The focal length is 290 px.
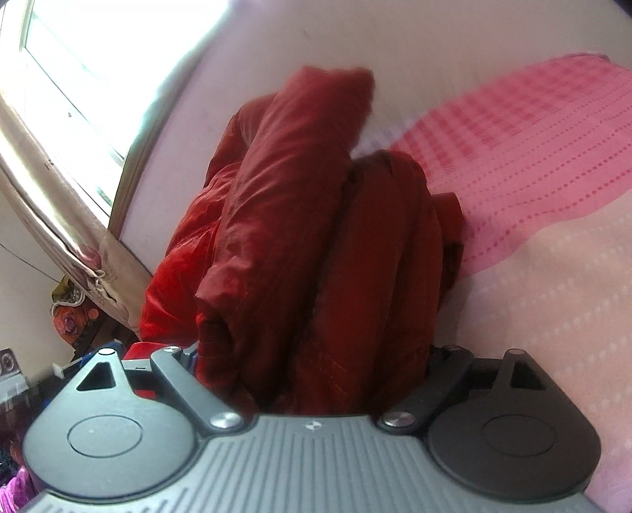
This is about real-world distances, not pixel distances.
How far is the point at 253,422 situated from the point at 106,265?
3.621 feet

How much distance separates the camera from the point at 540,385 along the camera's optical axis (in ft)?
0.21

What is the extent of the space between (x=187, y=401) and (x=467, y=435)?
64mm

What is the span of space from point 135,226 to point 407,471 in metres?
0.97

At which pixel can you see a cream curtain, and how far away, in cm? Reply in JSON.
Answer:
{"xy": [66, 205], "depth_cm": 77.5}

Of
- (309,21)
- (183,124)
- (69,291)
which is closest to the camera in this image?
(309,21)

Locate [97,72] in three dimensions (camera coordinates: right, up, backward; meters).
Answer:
(-0.587, 0.536, -0.505)

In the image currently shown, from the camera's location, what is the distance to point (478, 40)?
0.27 m

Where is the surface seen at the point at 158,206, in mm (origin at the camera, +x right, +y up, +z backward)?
(-414, 167, -705)

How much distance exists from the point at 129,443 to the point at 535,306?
174 mm

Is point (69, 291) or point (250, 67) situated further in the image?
point (69, 291)

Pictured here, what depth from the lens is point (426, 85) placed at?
347 millimetres

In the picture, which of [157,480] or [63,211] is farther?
[63,211]

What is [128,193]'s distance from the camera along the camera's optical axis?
0.68 metres

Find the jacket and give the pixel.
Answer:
(316,245)

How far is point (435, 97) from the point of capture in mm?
355

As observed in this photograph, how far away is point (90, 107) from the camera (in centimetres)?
60.3

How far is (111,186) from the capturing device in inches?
32.49

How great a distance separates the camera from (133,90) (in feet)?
1.74
